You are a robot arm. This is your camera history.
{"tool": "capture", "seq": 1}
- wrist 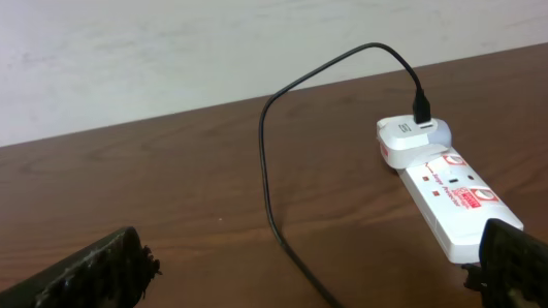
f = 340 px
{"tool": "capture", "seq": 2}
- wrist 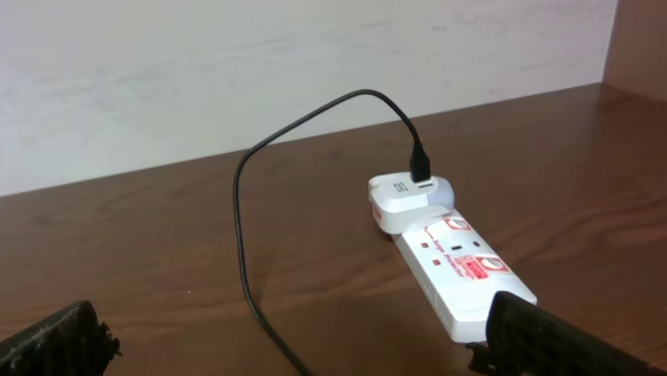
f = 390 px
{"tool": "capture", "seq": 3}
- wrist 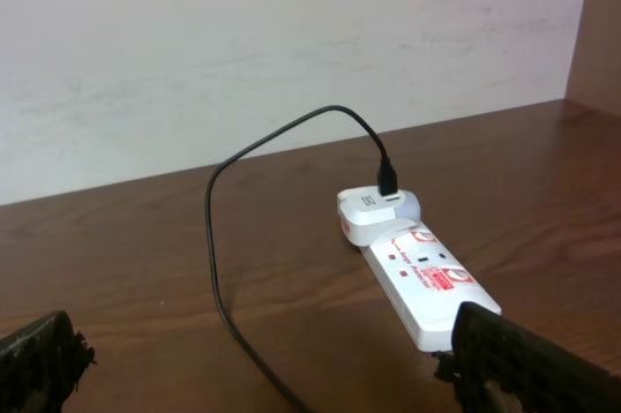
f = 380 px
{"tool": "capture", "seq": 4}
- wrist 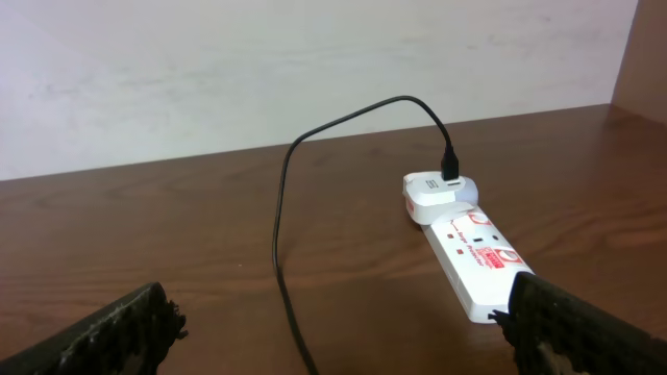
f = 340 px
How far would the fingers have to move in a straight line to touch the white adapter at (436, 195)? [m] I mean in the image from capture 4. I'd put it at 0.265 meters.
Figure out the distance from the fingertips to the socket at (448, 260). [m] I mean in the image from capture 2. Distance is 0.252 meters.
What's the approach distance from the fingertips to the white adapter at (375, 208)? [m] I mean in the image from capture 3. About 0.238 meters along the axis.
